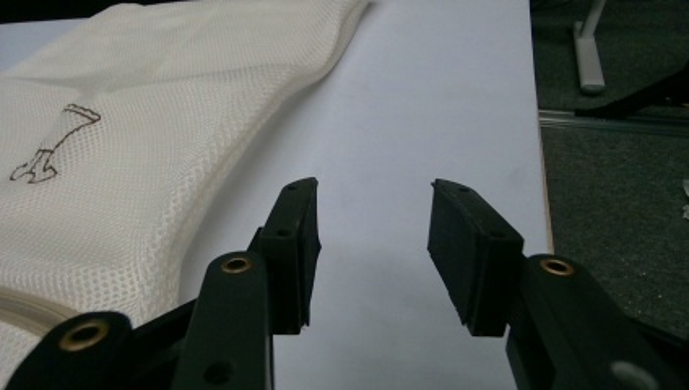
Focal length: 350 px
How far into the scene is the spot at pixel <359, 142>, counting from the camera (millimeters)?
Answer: About 230 mm
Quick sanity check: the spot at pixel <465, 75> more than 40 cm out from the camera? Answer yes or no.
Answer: No
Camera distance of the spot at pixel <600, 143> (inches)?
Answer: About 42.5 in
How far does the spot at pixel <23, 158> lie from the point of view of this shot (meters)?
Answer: About 0.277 m
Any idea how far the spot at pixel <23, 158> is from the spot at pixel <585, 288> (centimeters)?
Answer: About 36.9 cm
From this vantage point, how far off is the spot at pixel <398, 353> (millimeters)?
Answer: About 144 mm
